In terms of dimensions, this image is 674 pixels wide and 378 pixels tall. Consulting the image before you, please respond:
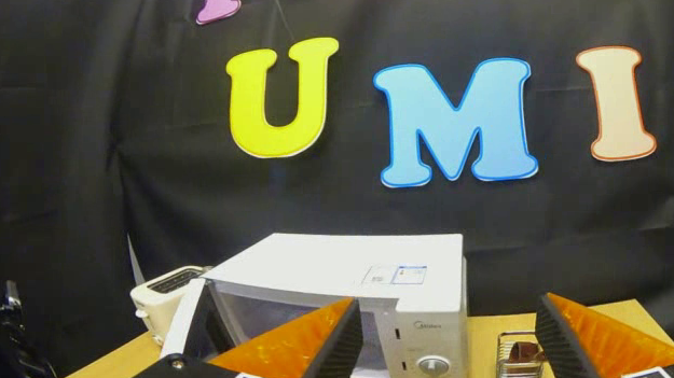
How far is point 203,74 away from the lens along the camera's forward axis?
85.8 cm

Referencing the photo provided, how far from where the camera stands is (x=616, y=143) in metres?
0.561

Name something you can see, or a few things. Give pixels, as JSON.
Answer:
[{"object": "small wire basket", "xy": [519, 366]}]

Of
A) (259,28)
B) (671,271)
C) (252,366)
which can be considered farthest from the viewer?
(259,28)

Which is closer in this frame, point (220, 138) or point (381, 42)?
point (381, 42)

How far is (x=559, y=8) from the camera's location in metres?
0.561

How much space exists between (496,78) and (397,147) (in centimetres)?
28.1

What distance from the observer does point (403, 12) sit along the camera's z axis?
0.687m

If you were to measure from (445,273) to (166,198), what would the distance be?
31.71 inches

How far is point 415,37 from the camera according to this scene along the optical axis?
2.260 feet

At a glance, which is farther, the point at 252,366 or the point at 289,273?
the point at 289,273

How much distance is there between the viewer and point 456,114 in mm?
691

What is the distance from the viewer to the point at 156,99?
0.901m

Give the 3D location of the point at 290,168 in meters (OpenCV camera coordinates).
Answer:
(-0.114, -0.053, 0.830)

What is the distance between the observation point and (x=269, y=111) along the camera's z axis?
0.824 m

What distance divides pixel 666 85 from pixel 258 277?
3.187 feet

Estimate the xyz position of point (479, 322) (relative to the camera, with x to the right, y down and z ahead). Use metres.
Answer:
(0.290, 0.347, 0.666)

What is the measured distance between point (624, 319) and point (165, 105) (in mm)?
1295
